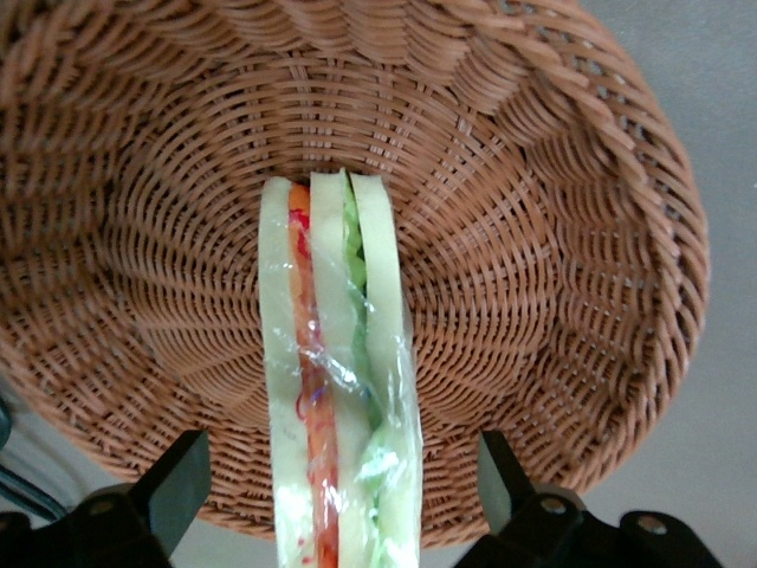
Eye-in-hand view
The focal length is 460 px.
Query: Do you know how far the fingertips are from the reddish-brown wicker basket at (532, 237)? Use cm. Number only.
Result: 11.2
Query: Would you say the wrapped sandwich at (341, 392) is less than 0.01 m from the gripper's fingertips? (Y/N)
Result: N
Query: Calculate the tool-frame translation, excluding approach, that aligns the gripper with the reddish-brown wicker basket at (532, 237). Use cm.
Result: right by 7.7, up by 6.9
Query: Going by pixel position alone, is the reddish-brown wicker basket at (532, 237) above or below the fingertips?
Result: above
